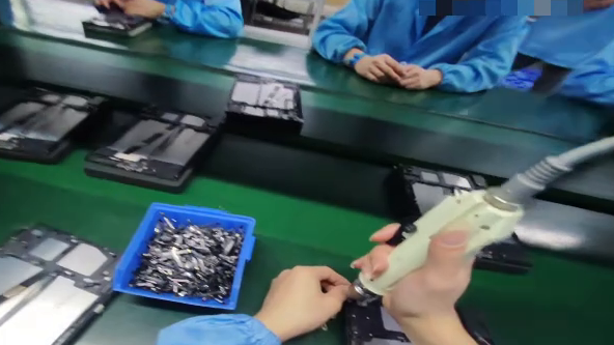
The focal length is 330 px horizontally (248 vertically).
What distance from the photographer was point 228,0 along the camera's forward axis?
3.735 feet

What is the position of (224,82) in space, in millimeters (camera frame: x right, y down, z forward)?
(-200, -279, 819)

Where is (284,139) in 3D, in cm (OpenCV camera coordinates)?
(-5.2, -8.7, 71.2)

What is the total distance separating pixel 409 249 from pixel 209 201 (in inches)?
12.66

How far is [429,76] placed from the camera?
107.6cm

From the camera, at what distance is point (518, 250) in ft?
1.694

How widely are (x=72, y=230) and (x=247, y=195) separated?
0.858 ft

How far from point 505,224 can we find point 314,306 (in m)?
0.173

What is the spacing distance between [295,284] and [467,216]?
0.545 ft

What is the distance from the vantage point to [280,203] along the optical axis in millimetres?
528

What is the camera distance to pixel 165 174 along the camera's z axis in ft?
1.627

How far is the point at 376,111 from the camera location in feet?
3.686

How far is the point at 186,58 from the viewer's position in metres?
1.194

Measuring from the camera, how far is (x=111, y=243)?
33.7cm

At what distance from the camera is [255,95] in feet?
2.555

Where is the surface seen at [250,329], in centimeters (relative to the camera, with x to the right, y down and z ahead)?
(-4.3, 16.9, 23.9)
